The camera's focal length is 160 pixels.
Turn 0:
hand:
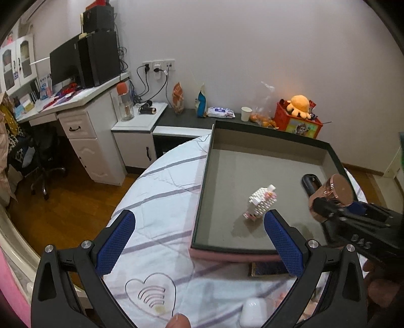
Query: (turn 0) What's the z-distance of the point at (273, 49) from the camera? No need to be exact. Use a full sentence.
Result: The range from the camera to the point at (273, 49) is 72 cm.
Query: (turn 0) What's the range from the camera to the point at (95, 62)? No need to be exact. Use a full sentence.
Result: The distance between the lens and the point at (95, 62) is 62 cm.
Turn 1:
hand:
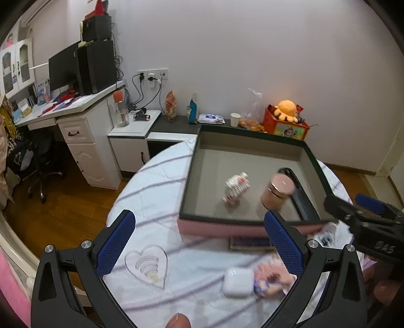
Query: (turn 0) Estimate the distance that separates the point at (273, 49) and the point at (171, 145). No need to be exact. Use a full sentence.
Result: The point at (273, 49) and the point at (171, 145) are 96 cm apart.
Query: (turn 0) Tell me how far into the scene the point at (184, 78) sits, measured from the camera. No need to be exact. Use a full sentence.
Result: The estimated depth of the point at (184, 78) from the camera is 98 cm.
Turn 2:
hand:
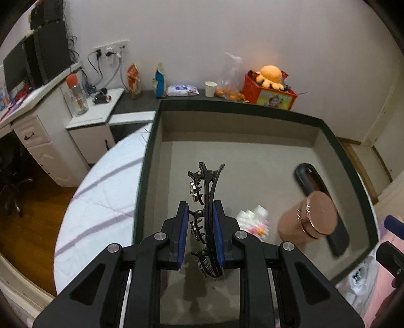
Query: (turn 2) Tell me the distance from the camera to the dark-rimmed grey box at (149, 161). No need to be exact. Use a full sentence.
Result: The distance between the lens and the dark-rimmed grey box at (149, 161) is 14 cm.
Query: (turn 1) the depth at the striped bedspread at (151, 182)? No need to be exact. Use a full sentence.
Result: From where the picture was taken, the striped bedspread at (151, 182) is about 29 cm away.
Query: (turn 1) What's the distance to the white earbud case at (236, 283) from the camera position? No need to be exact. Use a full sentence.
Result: The distance between the camera and the white earbud case at (236, 283) comes out to 15 cm.
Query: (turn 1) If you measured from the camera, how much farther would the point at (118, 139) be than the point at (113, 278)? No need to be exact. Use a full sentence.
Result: Seen from the camera, the point at (118, 139) lies further off than the point at (113, 278) by about 80 cm.
